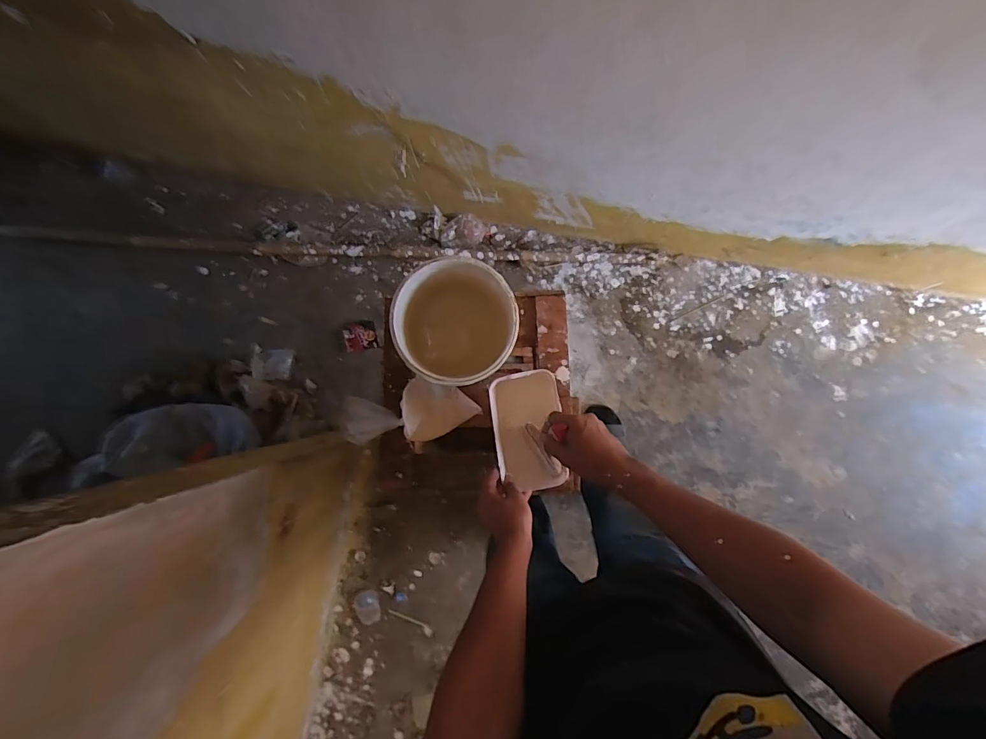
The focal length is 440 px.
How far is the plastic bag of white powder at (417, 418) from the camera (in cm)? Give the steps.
Edges: (343, 433), (468, 397)
Actual span ~ 23.6 cm
Span in the image = sqrt((468 - 343)**2 + (433 - 397)**2) = 130 px
Depth = focal length * actual span / span in the image = 440 * 23.6 / 130 = 79.9 cm
